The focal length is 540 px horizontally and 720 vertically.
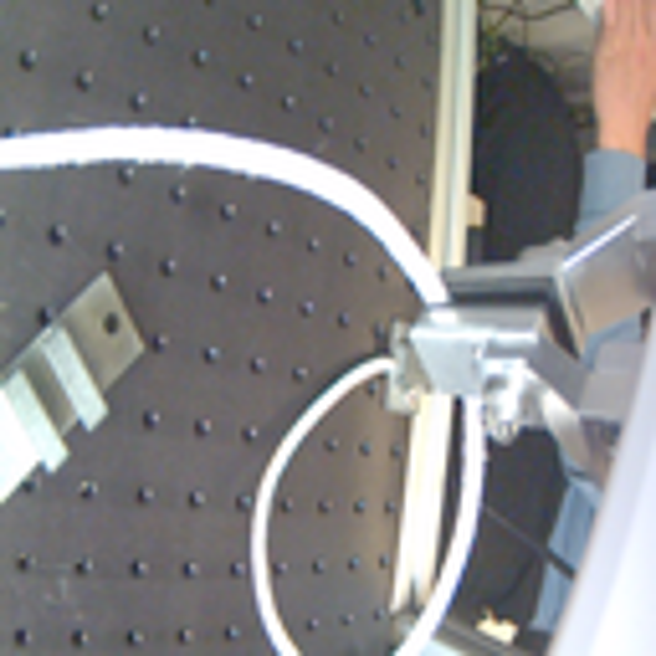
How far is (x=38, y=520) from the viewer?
20.0 centimetres

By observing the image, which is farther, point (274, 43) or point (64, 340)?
point (274, 43)

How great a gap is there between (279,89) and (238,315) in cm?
9.2

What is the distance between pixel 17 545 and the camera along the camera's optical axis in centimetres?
19.4

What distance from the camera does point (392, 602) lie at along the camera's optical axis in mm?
330

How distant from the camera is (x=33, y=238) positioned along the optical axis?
199 millimetres

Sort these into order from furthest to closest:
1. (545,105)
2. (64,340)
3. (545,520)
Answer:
(545,105), (545,520), (64,340)

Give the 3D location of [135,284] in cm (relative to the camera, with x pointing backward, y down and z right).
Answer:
(-22.8, -1.4, -8.3)

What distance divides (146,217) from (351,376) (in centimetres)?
13.1

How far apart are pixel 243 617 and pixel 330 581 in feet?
0.190

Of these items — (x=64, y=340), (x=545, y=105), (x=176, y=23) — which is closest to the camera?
(x=64, y=340)

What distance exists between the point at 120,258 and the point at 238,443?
0.290 ft

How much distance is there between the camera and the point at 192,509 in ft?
0.805

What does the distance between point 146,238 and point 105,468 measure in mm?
79

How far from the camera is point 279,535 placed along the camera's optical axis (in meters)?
0.276

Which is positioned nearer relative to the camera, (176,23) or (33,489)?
(33,489)

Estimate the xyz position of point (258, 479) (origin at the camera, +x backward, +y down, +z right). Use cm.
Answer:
(-26.8, 5.8, -3.3)

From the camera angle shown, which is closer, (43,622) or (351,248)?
(43,622)

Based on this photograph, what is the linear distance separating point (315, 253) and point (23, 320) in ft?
0.497

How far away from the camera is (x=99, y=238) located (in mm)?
217

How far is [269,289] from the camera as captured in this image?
0.271 meters

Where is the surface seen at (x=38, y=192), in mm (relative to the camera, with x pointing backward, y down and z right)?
(-200, -42, -118)

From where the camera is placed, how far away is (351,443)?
1.003 ft
